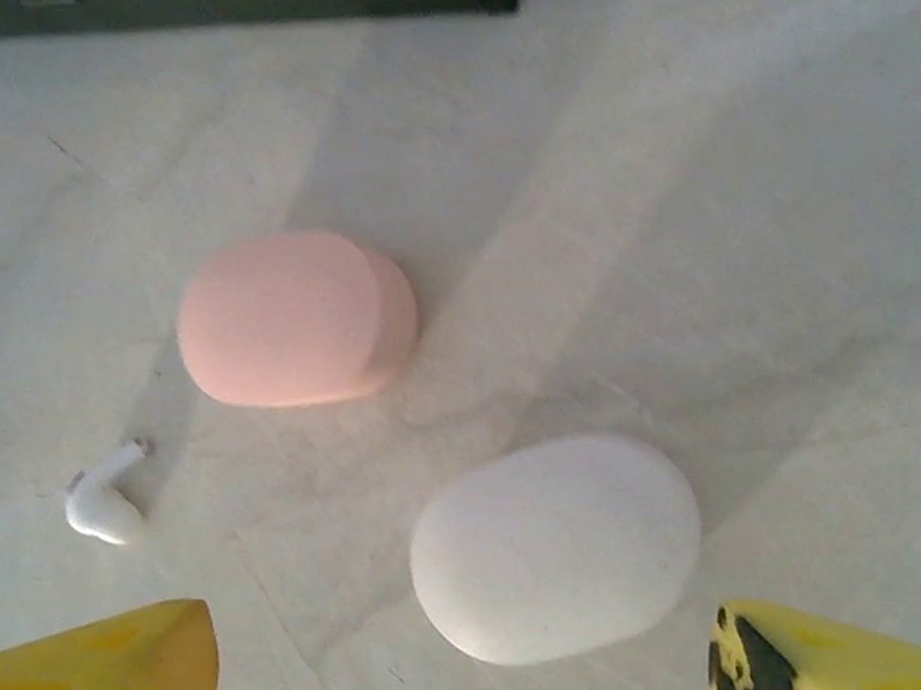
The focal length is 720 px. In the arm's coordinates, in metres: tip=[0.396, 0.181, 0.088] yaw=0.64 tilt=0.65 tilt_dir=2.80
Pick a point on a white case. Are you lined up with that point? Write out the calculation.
White case: at (556, 549)
Going straight down, the gripper lands at: (557, 568)
Error right in the image ~ -0.001 m
Error up in the image ~ 0.004 m
Image right, in the arm's axes = (cos(yaw), sin(yaw)) = (cos(0.64), sin(0.64)) = (0.802, 0.597)
Image up, in the arm's axes = (-sin(yaw), cos(yaw)) = (-0.597, 0.802)
Move = error right * image right + error up * image up = -0.001 * (0.802, 0.597) + 0.004 * (-0.597, 0.802) = (-0.003, 0.003) m
Target = tip + move = (0.396, 0.181) + (-0.003, 0.003) = (0.393, 0.184) m
Length of the move = sqrt((-0.003)**2 + 0.003**2) = 0.004 m
Lined up (within 0.02 m)? 0.004 < 0.02, so yes
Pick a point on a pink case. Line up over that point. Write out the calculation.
Pink case: at (297, 318)
Going straight down, the gripper lands at: (557, 568)
Error right in the image ~ -0.060 m
Error up in the image ~ 0.052 m
Image right, in the arm's axes = (cos(yaw), sin(yaw)) = (cos(0.64), sin(0.64)) = (0.802, 0.597)
Image up, in the arm's axes = (-sin(yaw), cos(yaw)) = (-0.597, 0.802)
Move = error right * image right + error up * image up = -0.060 * (0.802, 0.597) + 0.052 * (-0.597, 0.802) = (-0.079, 0.006) m
Target = tip + move = (0.396, 0.181) + (-0.079, 0.006) = (0.317, 0.187) m
Length of the move = sqrt((-0.079)**2 + 0.006**2) = 0.079 m
Lined up to begin with (within 0.02 m)? 0.079 >= 0.02, so no
